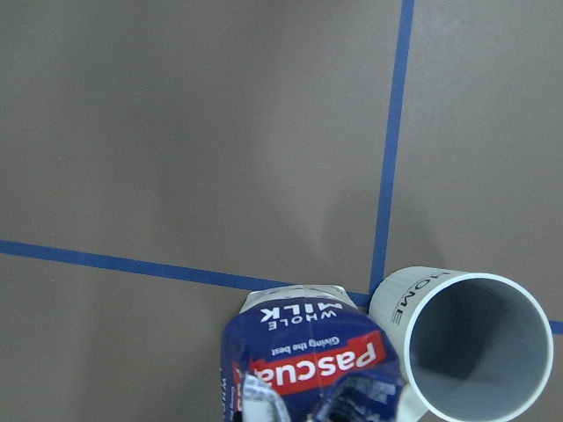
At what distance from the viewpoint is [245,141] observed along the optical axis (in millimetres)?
336

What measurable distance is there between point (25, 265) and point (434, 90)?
361 millimetres

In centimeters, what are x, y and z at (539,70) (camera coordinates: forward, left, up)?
(35.2, -22.3, 12.4)

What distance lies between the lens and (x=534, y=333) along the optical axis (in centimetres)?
24.8

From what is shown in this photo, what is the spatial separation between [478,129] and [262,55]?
19.3 cm

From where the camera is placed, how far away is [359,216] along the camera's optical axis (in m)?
0.335

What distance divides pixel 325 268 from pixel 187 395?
145mm

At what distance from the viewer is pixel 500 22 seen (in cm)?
35.5

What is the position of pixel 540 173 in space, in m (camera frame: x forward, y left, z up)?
(0.344, -0.218, 0.034)

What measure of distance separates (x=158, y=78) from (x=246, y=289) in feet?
0.614

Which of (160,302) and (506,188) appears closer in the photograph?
(160,302)

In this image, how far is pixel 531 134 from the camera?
347 millimetres

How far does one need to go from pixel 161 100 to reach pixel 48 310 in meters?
0.188

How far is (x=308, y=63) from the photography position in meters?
0.345

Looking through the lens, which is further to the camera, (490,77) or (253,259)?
(490,77)

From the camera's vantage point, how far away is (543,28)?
356 mm

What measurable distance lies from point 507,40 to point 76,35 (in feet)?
1.201

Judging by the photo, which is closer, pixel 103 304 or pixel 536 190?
pixel 103 304

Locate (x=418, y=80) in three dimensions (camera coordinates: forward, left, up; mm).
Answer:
(347, -116, 113)

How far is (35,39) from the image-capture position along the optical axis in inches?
13.20

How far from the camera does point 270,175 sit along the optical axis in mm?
335
